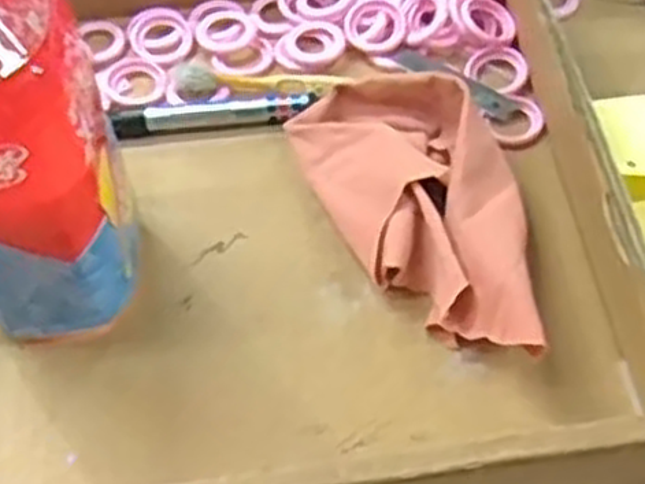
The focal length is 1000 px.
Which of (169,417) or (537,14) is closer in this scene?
(169,417)

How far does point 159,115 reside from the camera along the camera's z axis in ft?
1.90

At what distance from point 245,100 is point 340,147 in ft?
0.23

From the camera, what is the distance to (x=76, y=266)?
459 millimetres

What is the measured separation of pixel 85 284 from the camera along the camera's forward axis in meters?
0.47

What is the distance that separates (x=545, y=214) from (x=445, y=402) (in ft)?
0.42

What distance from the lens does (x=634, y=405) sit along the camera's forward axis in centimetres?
46.0

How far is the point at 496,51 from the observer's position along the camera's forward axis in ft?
1.97

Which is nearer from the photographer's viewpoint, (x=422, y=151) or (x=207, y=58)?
(x=422, y=151)

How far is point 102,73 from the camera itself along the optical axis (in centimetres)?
61.4

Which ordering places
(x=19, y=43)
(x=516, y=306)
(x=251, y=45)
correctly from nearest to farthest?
(x=19, y=43), (x=516, y=306), (x=251, y=45)

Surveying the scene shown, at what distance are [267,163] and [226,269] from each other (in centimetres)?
6.8

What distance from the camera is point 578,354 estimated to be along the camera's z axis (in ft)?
1.56

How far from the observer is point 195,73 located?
23.54 inches

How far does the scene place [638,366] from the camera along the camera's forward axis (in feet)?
1.53

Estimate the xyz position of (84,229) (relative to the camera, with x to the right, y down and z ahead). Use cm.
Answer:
(-10.4, -0.5, 44.8)

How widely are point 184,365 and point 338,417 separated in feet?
0.26

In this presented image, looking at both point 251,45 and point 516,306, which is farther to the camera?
point 251,45

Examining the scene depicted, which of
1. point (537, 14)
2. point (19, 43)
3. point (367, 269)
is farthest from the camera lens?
point (537, 14)

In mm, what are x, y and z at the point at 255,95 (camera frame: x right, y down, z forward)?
(-39, -86, 588)

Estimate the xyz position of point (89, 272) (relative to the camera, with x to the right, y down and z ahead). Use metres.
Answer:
(-0.105, 0.014, 0.463)

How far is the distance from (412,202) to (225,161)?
0.12m

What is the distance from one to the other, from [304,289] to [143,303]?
82 mm
